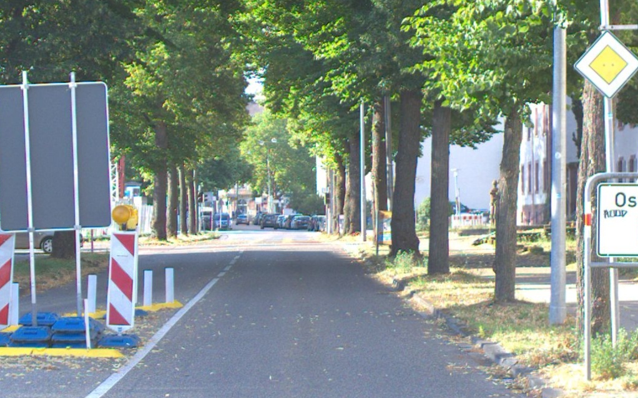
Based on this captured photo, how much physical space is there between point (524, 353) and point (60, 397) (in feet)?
19.2

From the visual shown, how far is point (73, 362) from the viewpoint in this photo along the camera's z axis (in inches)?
820

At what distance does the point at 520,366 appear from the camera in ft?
67.2

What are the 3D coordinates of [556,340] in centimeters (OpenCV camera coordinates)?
(254, 150, 2285)

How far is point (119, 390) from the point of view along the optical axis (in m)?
18.0

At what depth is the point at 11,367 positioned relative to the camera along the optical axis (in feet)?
65.6

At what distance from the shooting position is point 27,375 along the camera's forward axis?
1924cm

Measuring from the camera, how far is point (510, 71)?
1155 inches

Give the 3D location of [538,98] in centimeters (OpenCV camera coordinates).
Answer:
(299, -136, 2929)

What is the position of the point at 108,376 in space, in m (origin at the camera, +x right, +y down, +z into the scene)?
(-1.91, 1.60, 19.40)

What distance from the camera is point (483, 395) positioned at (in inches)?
701

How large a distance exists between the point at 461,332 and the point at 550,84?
15.3 feet

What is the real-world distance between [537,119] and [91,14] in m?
12.8

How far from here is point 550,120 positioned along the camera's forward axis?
28996 mm

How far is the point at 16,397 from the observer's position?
17188mm

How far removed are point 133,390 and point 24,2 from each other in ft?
76.3
